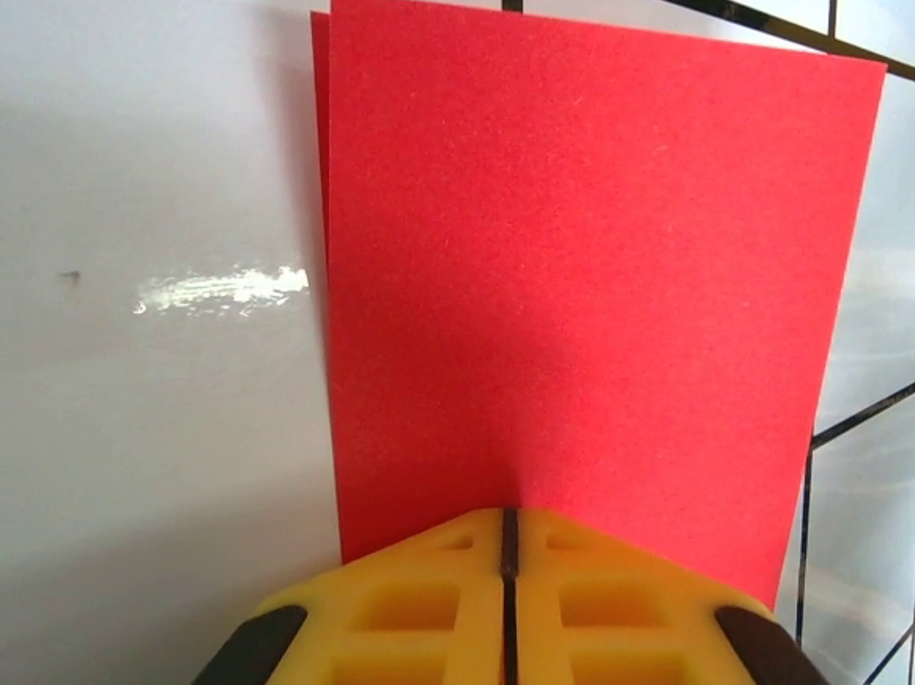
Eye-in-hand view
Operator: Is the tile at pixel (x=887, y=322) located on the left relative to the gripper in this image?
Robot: No
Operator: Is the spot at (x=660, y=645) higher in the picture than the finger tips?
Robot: No.
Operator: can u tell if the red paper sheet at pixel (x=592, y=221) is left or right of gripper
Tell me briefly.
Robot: Right.
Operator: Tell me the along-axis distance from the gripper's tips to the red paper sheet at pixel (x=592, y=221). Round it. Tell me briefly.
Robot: About 0.01 metres, forward only.
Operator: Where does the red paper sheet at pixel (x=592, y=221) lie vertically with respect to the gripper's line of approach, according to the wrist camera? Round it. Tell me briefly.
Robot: Just 0.05 metres up.
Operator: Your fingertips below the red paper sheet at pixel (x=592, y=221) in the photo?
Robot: Yes.
